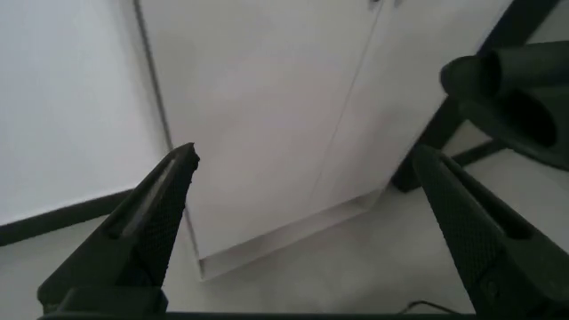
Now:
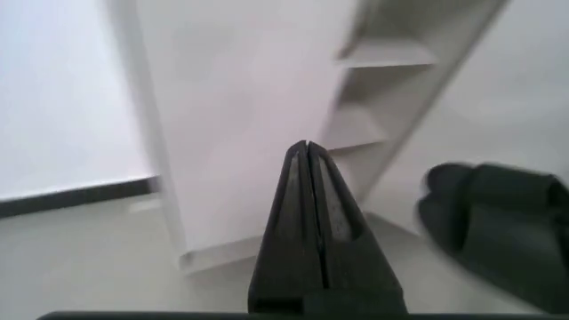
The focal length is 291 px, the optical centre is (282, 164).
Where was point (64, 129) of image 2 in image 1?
[41, 66]
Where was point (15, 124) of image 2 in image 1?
out of view
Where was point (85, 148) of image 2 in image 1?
[72, 94]
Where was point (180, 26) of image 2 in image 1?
out of view
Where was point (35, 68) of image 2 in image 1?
out of view
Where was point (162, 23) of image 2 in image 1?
out of view
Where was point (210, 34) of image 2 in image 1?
out of view
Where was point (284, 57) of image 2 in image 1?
out of view
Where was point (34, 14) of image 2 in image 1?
out of view
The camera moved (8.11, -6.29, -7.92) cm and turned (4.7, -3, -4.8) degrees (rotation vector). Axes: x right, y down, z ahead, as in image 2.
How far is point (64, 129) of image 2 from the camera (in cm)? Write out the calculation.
Match in image 1: (41, 66)
Lens distortion: small
Corrected for the turn = (41, 66) rotated by (-4.7, 3, 4.8) degrees = (79, 77)
Disparity in y = 77 − 129 = -52 px
Pixels from centre = 77 − 164 = -87 px
Depth = (focal length × move down − pixels from centre × move ahead) ÷ disparity = (291 × (-6.29) − (-87) × (-7.92)) ÷ (-52) = (-1830.39 − 689.04) ÷ (-52) = -2519.43 ÷ (-52) = 48.5 cm
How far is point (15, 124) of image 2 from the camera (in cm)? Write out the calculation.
Match in image 1: out of view, so can't triangulate
Depth ≈ 44.6 cm
